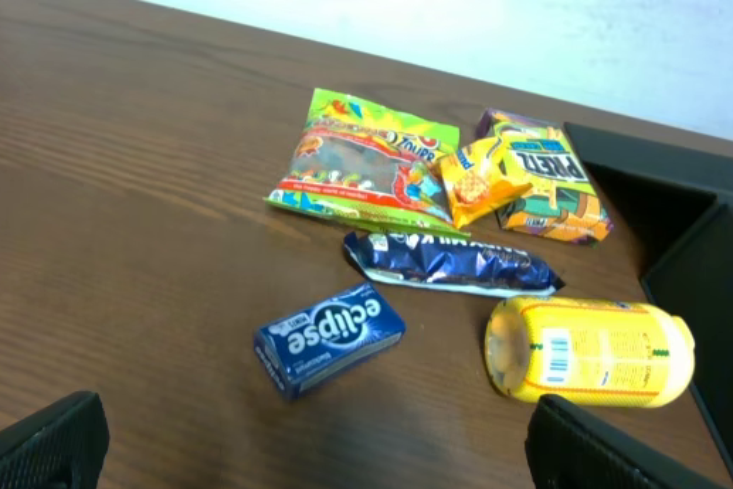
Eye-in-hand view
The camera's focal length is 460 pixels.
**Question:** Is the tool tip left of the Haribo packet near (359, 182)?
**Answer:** Yep.

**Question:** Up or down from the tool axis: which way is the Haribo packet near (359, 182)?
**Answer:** Down.

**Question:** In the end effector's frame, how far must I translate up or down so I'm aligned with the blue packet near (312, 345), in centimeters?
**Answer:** Down: 7.6cm.

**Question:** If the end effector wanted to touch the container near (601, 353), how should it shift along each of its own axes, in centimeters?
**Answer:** Right: 14.4cm / down: 7.2cm / forward: 11.3cm.

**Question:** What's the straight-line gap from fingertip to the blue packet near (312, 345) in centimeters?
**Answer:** 14.7cm.

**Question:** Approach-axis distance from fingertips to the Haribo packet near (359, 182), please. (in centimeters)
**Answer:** 25.6cm.

